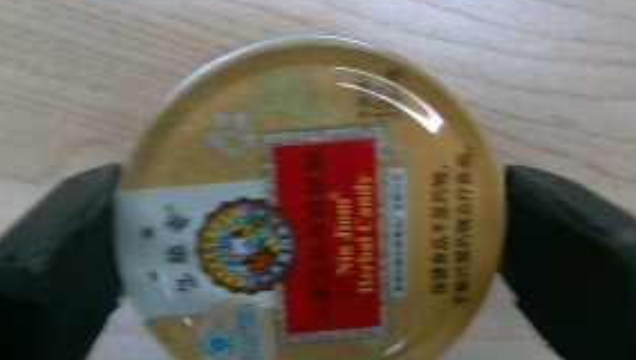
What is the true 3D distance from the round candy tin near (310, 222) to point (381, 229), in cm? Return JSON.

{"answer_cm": 1.1}

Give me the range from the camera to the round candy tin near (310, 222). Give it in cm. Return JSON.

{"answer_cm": 7.6}

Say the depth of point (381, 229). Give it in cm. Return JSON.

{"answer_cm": 7.7}

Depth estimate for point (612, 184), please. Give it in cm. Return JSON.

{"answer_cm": 11.8}

